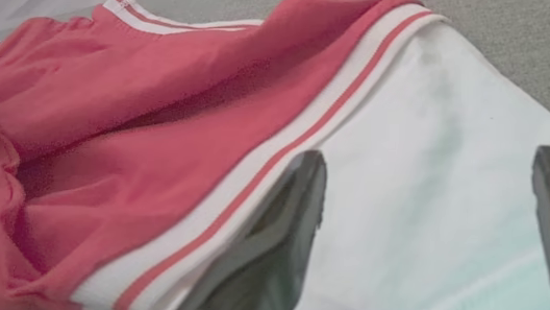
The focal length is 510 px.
Question: How far away from the viewer does the spot at pixel column 417, row 222 sit?
a. 10.8 inches b. 5.5 inches c. 2.8 inches d. 1.4 inches
Answer: b

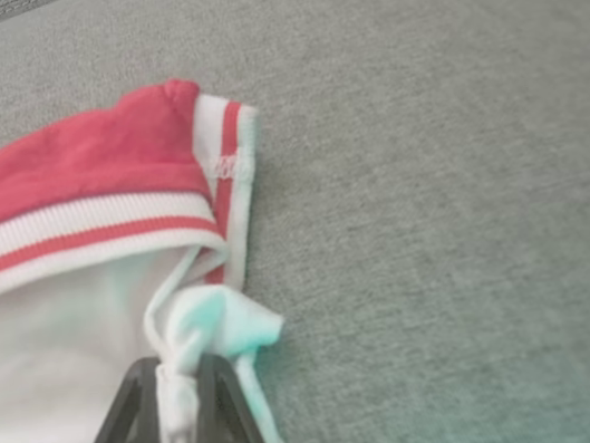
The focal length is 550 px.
Question: How far away from the viewer does the spot at pixel column 545, row 114 sit?
a. 9.5 inches b. 3.2 inches c. 5.5 inches
Answer: c

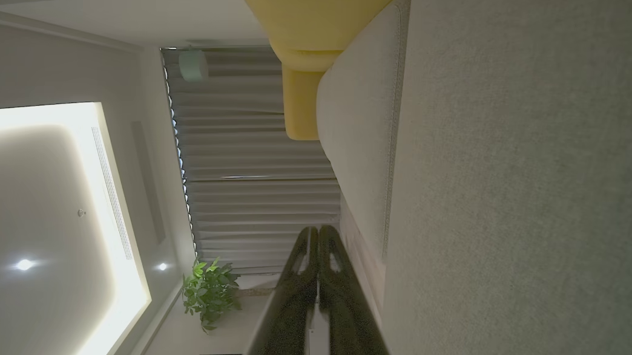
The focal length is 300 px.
Question: How far away from the viewer does the spot at pixel column 132, row 24 sit?
a. 90.4 inches b. 42.3 inches c. 192.9 inches d. 19.8 inches
Answer: a

